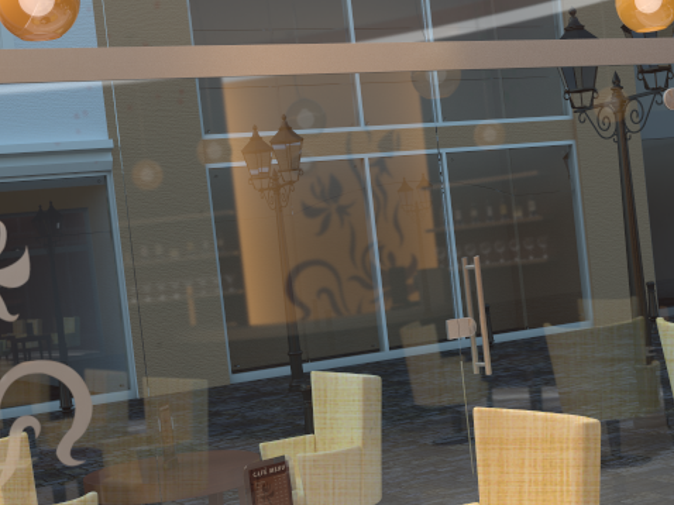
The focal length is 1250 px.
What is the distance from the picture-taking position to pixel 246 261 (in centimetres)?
579

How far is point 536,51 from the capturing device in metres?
6.59

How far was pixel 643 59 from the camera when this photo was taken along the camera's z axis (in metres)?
6.91

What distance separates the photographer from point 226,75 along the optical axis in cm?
579

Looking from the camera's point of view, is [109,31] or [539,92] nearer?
[109,31]

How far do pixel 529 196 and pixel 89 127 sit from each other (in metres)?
2.34

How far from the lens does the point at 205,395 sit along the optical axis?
5662mm

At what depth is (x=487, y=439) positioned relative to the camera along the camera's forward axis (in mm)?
4495

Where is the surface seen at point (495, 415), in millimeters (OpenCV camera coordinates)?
(576, 591, 4499)

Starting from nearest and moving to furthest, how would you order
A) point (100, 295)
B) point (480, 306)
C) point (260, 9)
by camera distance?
point (100, 295) → point (260, 9) → point (480, 306)

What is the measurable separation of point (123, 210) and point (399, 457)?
1.81 metres

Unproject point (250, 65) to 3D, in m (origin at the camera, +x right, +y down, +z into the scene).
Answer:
(-0.40, -0.86, 5.85)

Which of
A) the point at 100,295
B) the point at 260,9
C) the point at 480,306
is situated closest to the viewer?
the point at 100,295

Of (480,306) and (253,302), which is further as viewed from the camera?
(480,306)

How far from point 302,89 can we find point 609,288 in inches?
80.7

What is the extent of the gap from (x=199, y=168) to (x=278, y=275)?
62 cm

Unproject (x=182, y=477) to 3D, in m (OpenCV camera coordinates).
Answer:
(-0.69, 1.01, 5.59)

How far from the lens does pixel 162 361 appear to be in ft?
18.3

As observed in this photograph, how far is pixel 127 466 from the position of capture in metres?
5.48

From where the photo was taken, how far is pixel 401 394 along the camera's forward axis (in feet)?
20.1

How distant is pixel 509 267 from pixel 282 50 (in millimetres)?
1625

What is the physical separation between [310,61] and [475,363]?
1720mm
